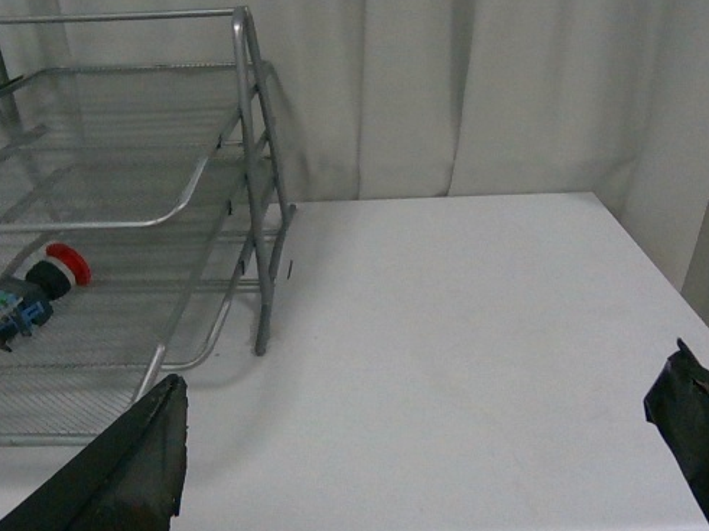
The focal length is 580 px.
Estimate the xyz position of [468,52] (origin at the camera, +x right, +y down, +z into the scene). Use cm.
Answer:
(12.7, -23.8, 63.3)

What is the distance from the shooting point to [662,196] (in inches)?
27.63

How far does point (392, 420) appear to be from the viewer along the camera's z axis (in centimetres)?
44.1

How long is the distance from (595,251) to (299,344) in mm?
340

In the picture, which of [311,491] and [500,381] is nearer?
[311,491]

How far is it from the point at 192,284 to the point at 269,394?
0.382 feet

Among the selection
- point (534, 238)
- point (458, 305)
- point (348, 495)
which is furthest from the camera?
point (534, 238)

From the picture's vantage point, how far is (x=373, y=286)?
58.6 cm

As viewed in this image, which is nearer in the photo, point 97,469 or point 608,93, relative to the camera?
point 97,469

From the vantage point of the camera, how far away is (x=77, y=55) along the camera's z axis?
2.048ft

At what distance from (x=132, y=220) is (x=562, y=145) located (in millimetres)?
524

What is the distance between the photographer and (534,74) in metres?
0.65

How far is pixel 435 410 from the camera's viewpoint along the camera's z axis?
448 millimetres

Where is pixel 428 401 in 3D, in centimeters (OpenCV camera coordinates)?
(5.8, 10.7, 45.5)

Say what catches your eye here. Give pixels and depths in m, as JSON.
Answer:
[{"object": "button", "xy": [23, 292], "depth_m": 0.388}, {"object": "rack", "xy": [107, 142], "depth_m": 0.681}, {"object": "white table", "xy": [468, 328], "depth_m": 0.529}]

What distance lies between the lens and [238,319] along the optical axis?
1.792 feet

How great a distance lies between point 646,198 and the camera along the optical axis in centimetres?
71.4

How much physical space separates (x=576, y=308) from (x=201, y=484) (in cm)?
36.7
